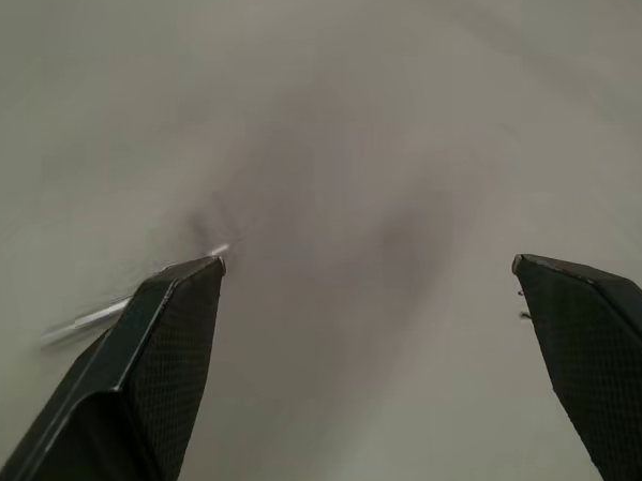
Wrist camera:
1. I want to know how far the key @ (100, 313) is from the camera.
(1) 24.2 cm
(2) 13.7 cm
(2) 13.7 cm
2. How far is it from the key @ (100, 313) over to point (553, 370)?
(1) 21.1 cm
(2) 4.8 cm
(3) 12.9 cm
(4) 7.9 cm
(3) 12.9 cm
3. Say which is nearer to the lens: point (553, 370) or point (631, 409).
(1) point (553, 370)
(2) point (631, 409)
(2) point (631, 409)
4. Could you estimate how much farther point (211, 285) is from the camera than point (609, 400)?
(1) 2.1 cm
(2) 3.3 cm
(1) 2.1 cm
5. What is the true 3D distance from point (211, 285) to point (631, 409)?
(1) 1.2 cm
(2) 2.2 cm
(3) 7.6 cm
(4) 4.1 cm
(3) 7.6 cm
6. If I drew a straight line from point (149, 288) to point (140, 324), how long would it be, in cm?
0.9 cm
7. In this picture, how far from the camera is point (140, 324)?
(1) 3.1 cm
(2) 6.4 cm
(2) 6.4 cm
8. Guess how far point (592, 289) is from the lens.
(1) 7.3 cm
(2) 1.9 cm
(3) 3.7 cm
(4) 0.9 cm
(1) 7.3 cm
